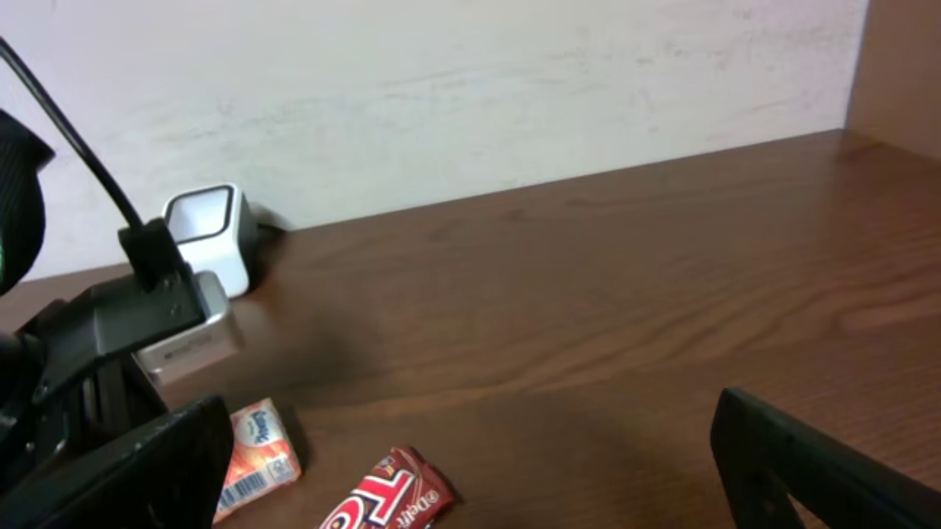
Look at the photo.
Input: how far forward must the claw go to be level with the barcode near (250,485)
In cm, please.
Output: 11.9 centimetres
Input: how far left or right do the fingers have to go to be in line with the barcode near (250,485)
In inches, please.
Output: left 4.8 inches
